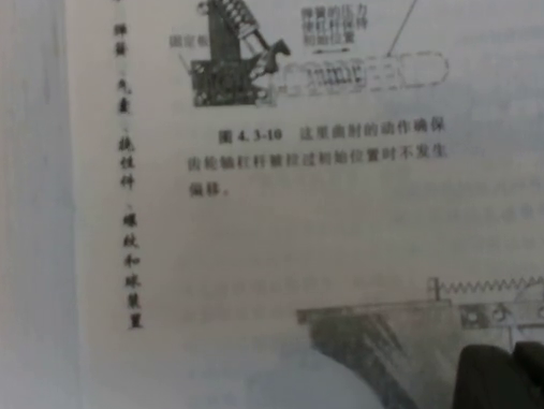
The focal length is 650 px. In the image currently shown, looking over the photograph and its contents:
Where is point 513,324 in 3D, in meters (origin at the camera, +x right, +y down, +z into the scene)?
(0.048, 0.024, 0.131)

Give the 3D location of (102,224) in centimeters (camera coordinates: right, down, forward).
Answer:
(-3.5, 0.4, 13.3)

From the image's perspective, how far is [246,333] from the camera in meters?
0.129

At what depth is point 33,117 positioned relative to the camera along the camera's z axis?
0.448ft

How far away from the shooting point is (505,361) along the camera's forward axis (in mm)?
103

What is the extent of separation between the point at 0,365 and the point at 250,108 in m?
0.073

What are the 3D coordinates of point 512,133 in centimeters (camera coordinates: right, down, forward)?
(5.0, -1.5, 13.8)

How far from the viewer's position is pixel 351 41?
5.52 inches

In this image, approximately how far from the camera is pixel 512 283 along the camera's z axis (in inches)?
5.22

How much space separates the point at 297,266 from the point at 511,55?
6.3cm

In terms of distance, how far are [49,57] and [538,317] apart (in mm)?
114

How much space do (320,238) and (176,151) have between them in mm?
35

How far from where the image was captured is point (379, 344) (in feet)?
0.422

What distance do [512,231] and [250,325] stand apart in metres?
0.057

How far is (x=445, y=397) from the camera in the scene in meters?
0.127

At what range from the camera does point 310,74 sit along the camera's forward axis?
139 millimetres

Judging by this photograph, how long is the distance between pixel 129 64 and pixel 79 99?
0.042 feet

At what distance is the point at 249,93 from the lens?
0.138m
